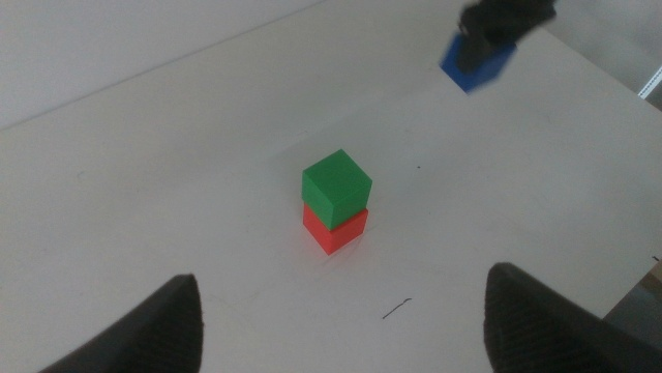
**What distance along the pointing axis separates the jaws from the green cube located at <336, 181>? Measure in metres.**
Around 0.321 m.

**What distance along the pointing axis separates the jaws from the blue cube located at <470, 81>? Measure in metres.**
Around 0.381 m.

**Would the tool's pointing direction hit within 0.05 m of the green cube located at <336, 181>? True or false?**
False.

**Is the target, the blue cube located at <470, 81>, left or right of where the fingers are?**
Right.

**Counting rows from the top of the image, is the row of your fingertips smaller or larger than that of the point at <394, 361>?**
Smaller.

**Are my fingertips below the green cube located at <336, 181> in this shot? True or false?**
True.

